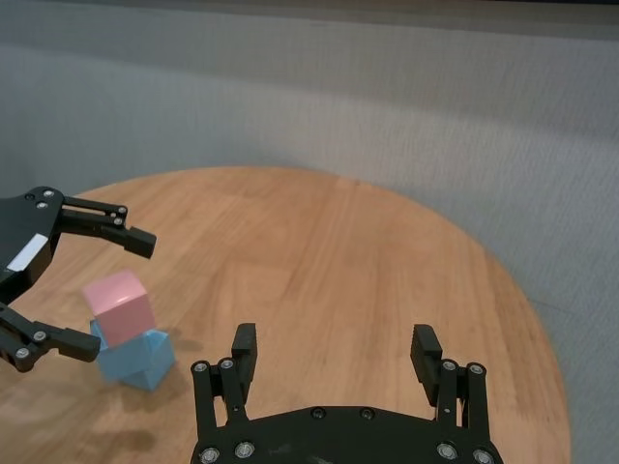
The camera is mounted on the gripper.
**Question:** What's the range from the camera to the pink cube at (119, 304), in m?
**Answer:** About 0.221 meters.

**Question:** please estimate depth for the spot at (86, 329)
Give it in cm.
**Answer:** About 32.3 centimeters.

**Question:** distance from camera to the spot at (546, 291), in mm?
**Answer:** About 513 millimeters.

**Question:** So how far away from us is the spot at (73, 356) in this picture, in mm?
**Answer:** About 199 millimeters.

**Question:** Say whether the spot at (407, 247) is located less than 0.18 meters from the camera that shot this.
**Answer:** Nope.

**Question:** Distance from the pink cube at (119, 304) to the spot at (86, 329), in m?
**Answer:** About 0.136 meters.

